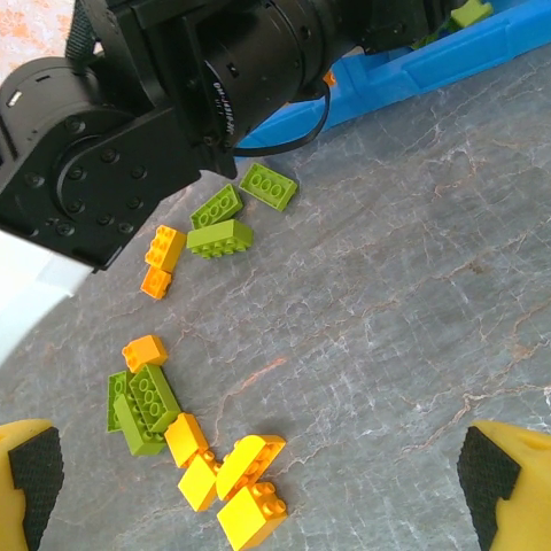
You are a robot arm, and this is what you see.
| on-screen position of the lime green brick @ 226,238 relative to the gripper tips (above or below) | Above |
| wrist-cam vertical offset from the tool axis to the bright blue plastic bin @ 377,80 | 0.053 meters up |
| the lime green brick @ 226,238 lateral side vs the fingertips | Left |
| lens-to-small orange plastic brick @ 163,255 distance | 0.515 meters |
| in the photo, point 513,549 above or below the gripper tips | Below |
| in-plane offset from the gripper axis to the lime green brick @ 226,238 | 0.032 meters to the left, then 0.093 meters down |
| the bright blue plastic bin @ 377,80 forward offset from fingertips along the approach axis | 0.322 meters |
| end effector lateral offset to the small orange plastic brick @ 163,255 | 0.109 meters to the left |
